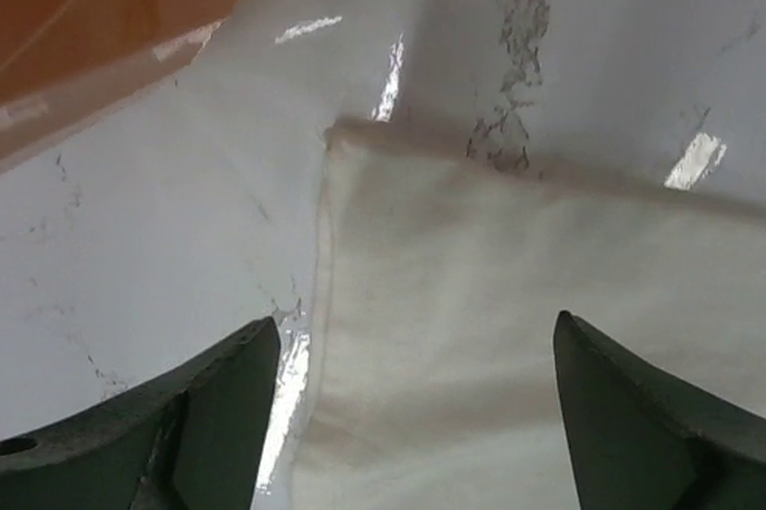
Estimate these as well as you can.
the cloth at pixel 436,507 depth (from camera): 9.1 inches
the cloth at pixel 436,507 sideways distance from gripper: Right by 0.3 inches
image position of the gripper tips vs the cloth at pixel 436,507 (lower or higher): Higher
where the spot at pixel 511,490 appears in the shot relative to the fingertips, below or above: Below
